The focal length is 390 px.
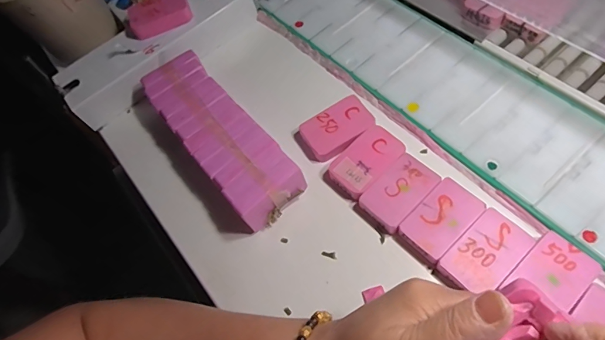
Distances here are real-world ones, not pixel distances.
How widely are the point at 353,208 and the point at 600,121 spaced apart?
9.64 inches

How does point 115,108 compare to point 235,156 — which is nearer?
point 235,156

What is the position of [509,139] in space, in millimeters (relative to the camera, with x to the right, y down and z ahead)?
(199, -30, 374)

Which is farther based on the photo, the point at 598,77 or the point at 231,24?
the point at 231,24

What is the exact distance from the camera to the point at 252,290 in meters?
0.36

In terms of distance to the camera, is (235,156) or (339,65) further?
(339,65)

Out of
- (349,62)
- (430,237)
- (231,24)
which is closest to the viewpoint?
(430,237)

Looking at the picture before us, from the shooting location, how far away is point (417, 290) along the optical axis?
21.4 centimetres

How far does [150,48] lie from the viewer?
0.47 meters

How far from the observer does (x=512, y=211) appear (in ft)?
1.15

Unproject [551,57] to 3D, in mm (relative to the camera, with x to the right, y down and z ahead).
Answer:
(267, -121, 418)

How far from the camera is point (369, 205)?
1.182 feet

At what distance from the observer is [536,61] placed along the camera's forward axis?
1.377ft

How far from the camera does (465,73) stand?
415mm

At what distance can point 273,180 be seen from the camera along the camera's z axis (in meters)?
0.35

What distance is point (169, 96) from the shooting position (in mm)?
427

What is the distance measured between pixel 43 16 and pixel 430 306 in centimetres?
53.7

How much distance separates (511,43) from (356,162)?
0.767 ft

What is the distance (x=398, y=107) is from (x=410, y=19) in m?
0.13

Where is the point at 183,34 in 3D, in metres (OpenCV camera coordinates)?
(-0.145, -0.165, 0.476)

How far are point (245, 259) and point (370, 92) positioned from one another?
8.85 inches

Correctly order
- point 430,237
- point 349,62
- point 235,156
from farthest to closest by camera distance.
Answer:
1. point 349,62
2. point 235,156
3. point 430,237

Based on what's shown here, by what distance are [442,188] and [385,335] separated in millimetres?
185
